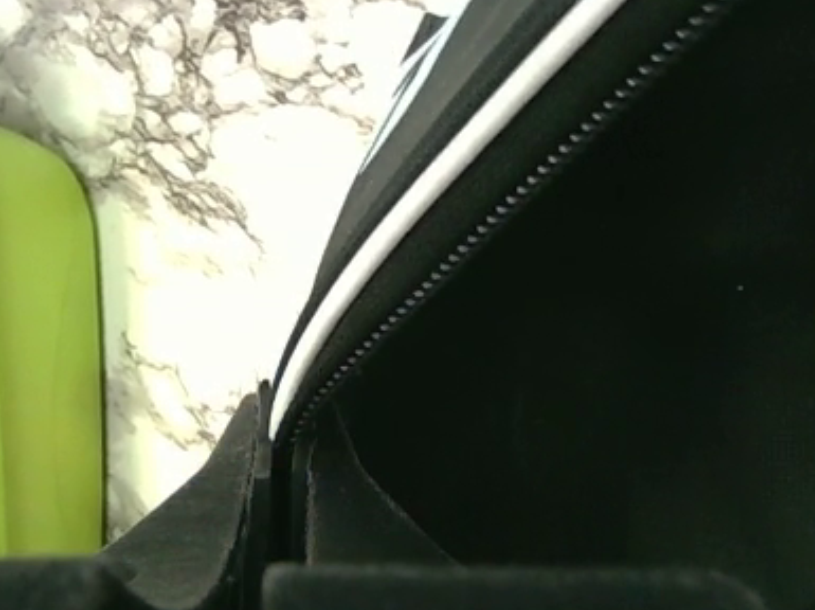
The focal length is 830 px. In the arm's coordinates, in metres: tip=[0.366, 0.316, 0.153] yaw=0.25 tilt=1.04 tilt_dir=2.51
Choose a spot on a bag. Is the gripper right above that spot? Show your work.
Bag: pixel (653, 308)
Going straight down, the gripper lands at: (608, 333)
Gap right in the picture ≈ 0.010 m
Gap up in the picture ≈ 0.008 m
Picture right, in the arm's axes = (cos(yaw), sin(yaw)) = (cos(0.25), sin(0.25)) = (0.969, 0.247)
Picture up, in the arm's axes = (-sin(yaw), cos(yaw)) = (-0.247, 0.969)
Move = gap right * picture right + gap up * picture up = 0.010 * (0.969, 0.247) + 0.008 * (-0.247, 0.969) = (0.008, 0.010) m
Target = tip + move = (0.366, 0.316) + (0.008, 0.010) = (0.374, 0.326) m
Length of the move = sqrt(0.008^2 + 0.010^2) = 0.013 m
Lined up (within 0.02 m)? 0.013 < 0.02, so yes
